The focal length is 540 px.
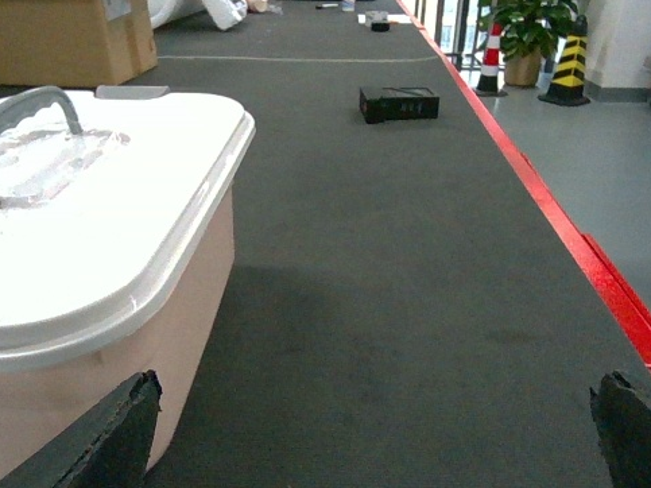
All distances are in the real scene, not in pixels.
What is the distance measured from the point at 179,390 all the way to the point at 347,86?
0.99m

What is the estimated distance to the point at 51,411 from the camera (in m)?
0.26

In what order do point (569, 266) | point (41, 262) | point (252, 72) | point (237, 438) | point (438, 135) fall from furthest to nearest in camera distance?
point (252, 72)
point (438, 135)
point (569, 266)
point (237, 438)
point (41, 262)

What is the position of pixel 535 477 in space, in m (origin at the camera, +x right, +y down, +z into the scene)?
(0.133, 0.149, 0.335)

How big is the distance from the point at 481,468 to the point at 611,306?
0.24 metres

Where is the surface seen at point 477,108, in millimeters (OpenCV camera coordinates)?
(306, -272, 1091)

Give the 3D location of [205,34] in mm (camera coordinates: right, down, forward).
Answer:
(-415, -724, 1882)

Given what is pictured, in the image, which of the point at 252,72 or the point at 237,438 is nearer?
the point at 237,438

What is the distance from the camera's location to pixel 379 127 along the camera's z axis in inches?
37.97

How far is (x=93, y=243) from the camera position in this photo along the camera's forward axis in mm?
268

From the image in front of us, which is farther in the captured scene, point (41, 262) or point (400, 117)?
point (400, 117)

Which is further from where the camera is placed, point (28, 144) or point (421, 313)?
point (421, 313)

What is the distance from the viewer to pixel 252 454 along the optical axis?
0.35 meters

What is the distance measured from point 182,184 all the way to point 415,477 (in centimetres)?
23.4

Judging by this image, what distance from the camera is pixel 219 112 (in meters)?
0.45

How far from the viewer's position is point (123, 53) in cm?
122.5

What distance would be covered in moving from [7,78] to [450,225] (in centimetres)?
108.2

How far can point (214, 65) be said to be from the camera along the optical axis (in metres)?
1.43

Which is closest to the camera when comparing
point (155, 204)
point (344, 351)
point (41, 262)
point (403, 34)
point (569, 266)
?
point (41, 262)

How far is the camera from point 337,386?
0.40m

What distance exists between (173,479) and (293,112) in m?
0.82

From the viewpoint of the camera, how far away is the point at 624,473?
91 mm

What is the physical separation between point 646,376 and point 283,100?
875 millimetres
